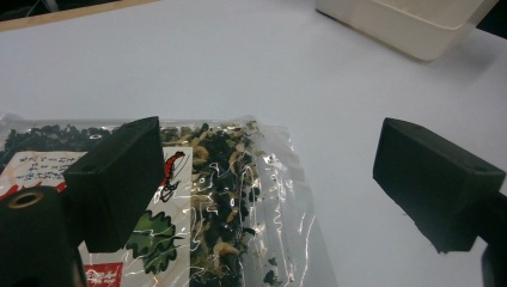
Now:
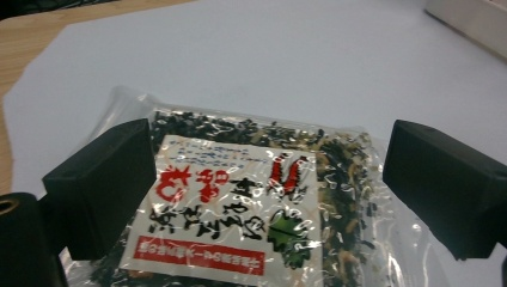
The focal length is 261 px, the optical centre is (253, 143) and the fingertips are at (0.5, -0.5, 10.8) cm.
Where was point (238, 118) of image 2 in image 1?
[114, 124]
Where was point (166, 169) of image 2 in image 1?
[10, 190]
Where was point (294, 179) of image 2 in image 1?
[167, 177]
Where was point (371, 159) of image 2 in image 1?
[256, 144]
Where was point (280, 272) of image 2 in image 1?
[140, 280]
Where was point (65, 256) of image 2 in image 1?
out of view
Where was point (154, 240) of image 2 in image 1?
out of view
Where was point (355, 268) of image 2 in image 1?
[236, 259]
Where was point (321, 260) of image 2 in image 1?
[190, 257]
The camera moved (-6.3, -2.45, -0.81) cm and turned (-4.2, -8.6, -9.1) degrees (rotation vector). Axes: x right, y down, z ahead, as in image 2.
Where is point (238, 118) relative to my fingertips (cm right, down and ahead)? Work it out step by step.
Same point in image 1: (114, 124)
Lens distortion: small
Without the rotation = (114, 124) rotated by (4.2, 8.6, 9.1) degrees = (165, 89)
Parallax in x = 165 - 238 = -73 px
Pixels from centre = 165 - 253 = -88 px
Depth = (focal length · move right - pixels from centre · move ahead) / parallax = (261 · (-6.3) - (-88) · (-0.81)) / (-73) = (-1644.3 - 71.28) / (-73) = -1715.58 / (-73) = 23.5 cm
Right of the camera = (x - centre x) · depth / focal length = (238 - 253) · 23.5 / 261 = -1.4 cm
Down from the camera = (y - centre y) · depth / focal length = (118 - 143) · 23.5 / 261 = -2.3 cm
Offset = (right, down, depth) - fingertips = (-1.4, -2.3, 23.5) - (0.5, -0.5, 10.8) = (-1.9, -1.8, 12.7) cm
Between the fingers? no
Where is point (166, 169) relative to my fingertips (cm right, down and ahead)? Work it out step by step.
Same point in image 1: (10, 190)
Lens distortion: small
Without the rotation = (10, 190) rotated by (4.2, 8.6, 9.1) degrees = (73, 135)
Parallax in x = 73 - 166 = -93 px
Pixels from centre = 73 - 253 = -180 px
Depth = (focal length · move right - pixels from centre · move ahead) / parallax = (261 · (-6.3) - (-180) · (-0.81)) / (-93) = (-1644.3 - 145.8) / (-93) = -1790.1 / (-93) = 19.2 cm
Right of the camera = (x - centre x) · depth / focal length = (166 - 253) · 19.2 / 261 = -6.4 cm
Down from the camera = (y - centre y) · depth / focal length = (169 - 143) · 19.2 / 261 = 1.9 cm
Offset = (right, down, depth) - fingertips = (-6.4, 1.9, 19.2) - (0.5, -0.5, 10.8) = (-6.9, 2.4, 8.4) cm
Between the fingers? no
